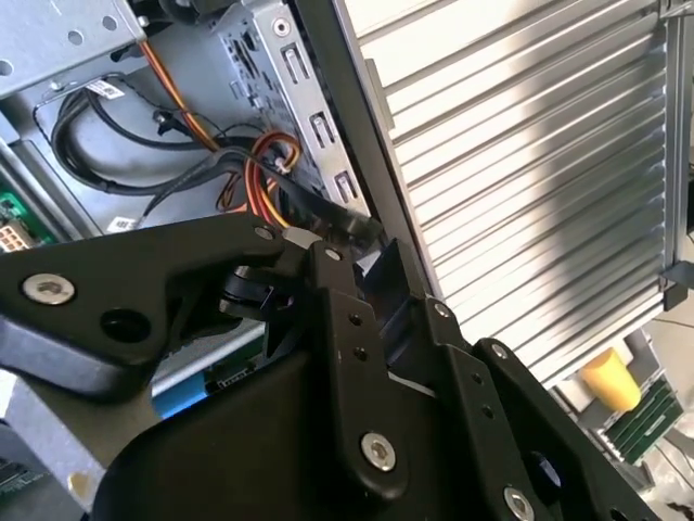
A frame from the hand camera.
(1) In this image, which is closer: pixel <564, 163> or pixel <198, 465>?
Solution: pixel <198, 465>
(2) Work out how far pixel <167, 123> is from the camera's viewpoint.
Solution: approx. 261 millimetres
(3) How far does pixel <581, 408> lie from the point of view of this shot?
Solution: approx. 699 millimetres
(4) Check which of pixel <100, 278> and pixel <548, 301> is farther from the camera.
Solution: pixel <548, 301>
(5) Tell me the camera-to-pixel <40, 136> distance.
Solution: approx. 255 millimetres
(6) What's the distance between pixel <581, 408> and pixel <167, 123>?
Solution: approx. 739 millimetres
